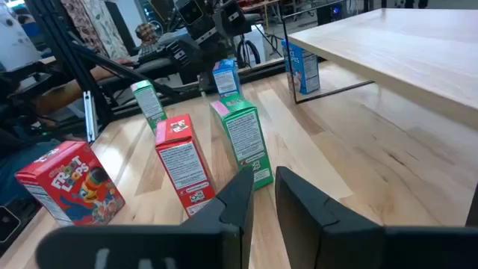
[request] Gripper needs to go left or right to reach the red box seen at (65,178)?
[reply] Left.
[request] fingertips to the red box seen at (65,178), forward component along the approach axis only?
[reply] 167 millimetres.
